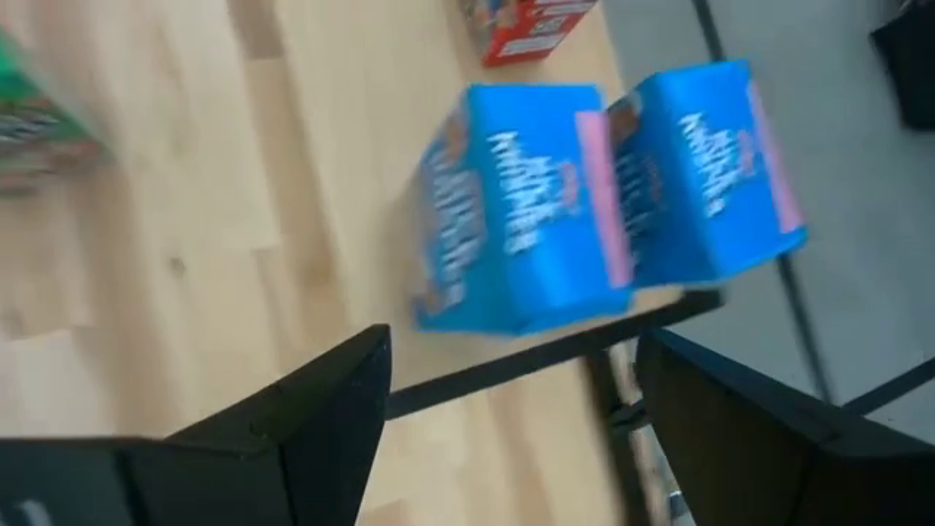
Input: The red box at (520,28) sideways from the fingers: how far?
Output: 0.013 m right
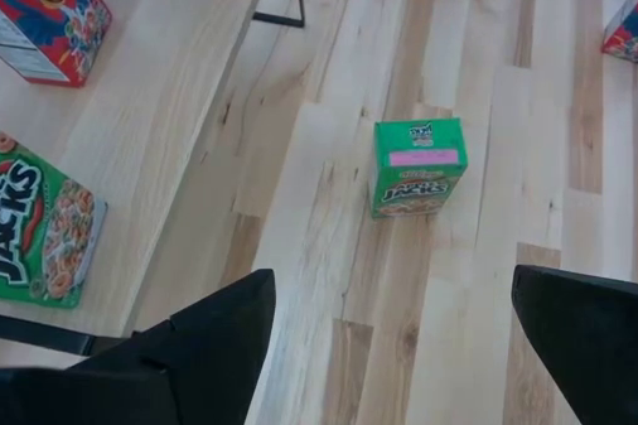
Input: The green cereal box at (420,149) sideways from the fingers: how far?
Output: 0.040 m right
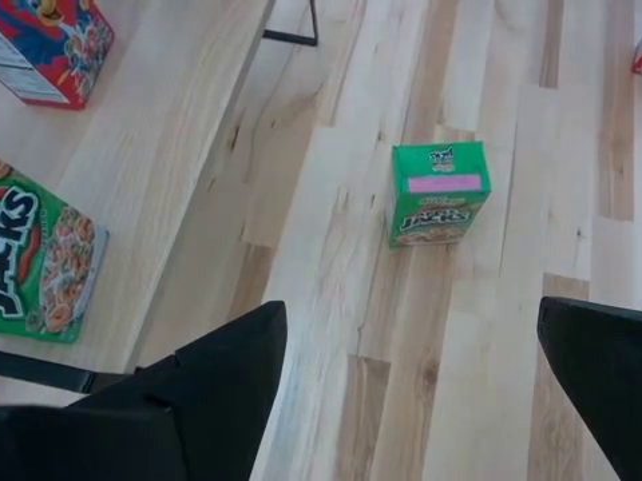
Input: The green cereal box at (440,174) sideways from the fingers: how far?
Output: 0.041 m right
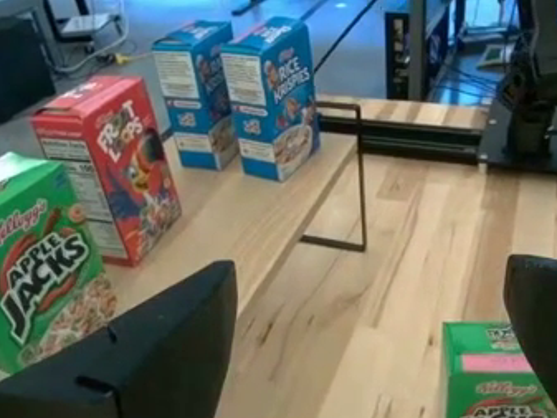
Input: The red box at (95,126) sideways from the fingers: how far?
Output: 0.155 m left
